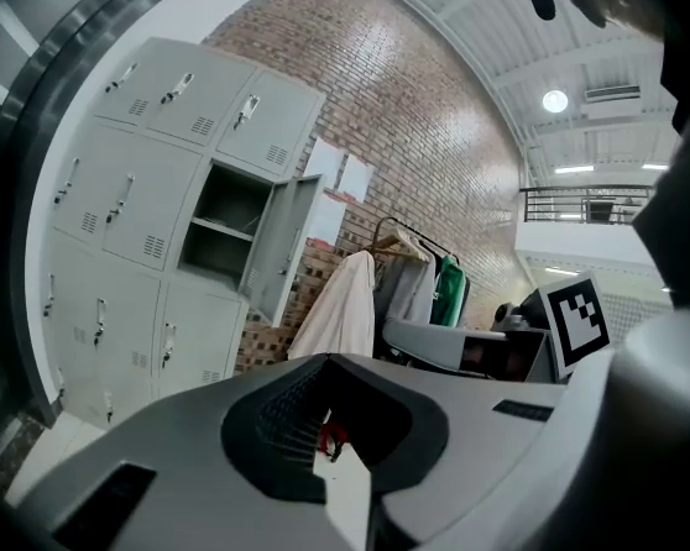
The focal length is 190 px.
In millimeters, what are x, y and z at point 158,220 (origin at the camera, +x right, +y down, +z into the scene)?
(-592, -162, 412)

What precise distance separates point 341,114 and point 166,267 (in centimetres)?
139.3

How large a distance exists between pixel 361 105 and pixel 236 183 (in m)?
1.17

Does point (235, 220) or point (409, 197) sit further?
point (409, 197)

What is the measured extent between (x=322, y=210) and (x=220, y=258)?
660mm

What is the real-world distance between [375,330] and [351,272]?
1.382 feet

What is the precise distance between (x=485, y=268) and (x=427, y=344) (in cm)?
318.2

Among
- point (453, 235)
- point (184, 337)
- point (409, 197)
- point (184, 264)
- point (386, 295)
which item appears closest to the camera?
point (184, 337)

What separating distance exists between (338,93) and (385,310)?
5.146 ft

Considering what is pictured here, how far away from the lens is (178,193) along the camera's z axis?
1.403ft

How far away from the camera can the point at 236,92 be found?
0.42m

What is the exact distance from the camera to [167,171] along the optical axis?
389mm

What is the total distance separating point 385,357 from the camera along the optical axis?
113.2 cm

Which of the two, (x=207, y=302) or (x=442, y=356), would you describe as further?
(x=207, y=302)

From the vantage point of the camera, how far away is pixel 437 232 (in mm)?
1732

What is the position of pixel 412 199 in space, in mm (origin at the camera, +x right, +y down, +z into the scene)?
(591, -645, 1487)

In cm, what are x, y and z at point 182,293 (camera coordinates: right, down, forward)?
(-53.9, 7.4, 49.4)

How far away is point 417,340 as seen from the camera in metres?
0.14

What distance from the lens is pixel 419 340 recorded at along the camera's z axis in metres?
0.14

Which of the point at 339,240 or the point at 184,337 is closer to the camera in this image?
the point at 184,337

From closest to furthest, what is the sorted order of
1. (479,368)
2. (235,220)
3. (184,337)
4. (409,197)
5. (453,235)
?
(479,368)
(184,337)
(235,220)
(409,197)
(453,235)

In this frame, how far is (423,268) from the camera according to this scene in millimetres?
1025

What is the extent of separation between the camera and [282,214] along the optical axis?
0.52m
